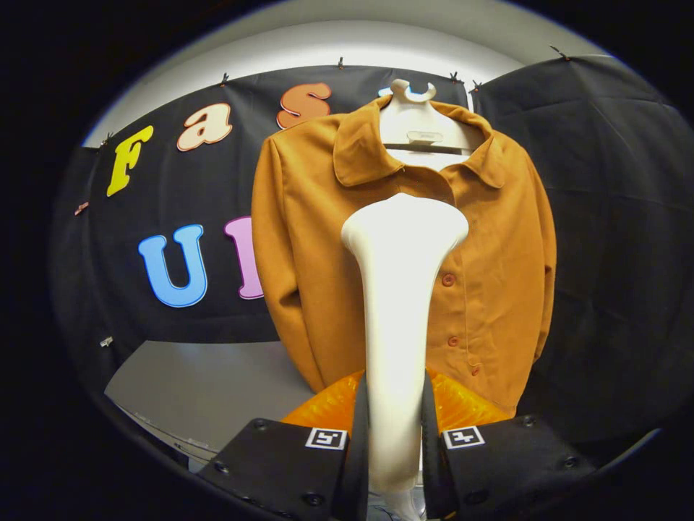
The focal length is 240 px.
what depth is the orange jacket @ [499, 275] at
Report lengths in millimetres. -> about 267 mm
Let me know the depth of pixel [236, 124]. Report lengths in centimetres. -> about 70.7 cm
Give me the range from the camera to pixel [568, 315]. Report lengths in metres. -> about 0.494 m
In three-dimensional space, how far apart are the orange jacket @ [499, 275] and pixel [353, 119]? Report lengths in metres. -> about 0.297 m
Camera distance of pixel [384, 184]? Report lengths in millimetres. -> about 250 mm
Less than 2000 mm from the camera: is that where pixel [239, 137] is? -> yep
